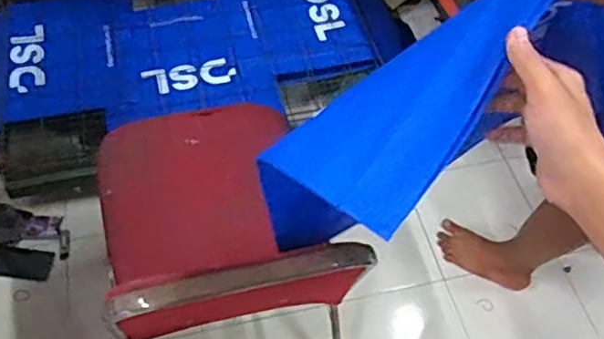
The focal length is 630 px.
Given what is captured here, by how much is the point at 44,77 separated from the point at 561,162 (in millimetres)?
1532

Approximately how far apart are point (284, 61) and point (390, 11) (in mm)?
552

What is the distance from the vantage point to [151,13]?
6.026 ft

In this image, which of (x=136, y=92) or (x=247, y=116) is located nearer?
(x=247, y=116)

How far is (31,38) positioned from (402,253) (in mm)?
1191

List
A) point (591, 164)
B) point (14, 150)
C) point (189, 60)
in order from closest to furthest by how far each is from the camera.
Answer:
1. point (591, 164)
2. point (14, 150)
3. point (189, 60)

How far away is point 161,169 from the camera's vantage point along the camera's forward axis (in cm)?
120.0

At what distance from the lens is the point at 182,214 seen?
47.01 inches

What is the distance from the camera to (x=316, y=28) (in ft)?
5.937

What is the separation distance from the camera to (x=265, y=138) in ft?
4.085

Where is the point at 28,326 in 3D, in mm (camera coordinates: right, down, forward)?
(-652, 372, 1488)

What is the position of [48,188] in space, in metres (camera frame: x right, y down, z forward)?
(-0.666, 0.047, 1.621)

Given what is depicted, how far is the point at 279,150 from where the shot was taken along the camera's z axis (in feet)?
1.799

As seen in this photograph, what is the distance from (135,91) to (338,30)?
606 millimetres

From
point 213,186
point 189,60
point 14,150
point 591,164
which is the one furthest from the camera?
point 189,60

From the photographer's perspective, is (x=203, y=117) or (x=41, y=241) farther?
(x=41, y=241)

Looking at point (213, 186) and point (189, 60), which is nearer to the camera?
point (213, 186)

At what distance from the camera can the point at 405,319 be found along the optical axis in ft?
5.013

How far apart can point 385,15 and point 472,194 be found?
0.705 metres

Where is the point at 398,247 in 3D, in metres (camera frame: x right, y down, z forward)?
(0.237, 0.191, 1.593)

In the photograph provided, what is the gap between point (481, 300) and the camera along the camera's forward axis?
153.5 cm

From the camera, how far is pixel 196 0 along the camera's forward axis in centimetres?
191.0
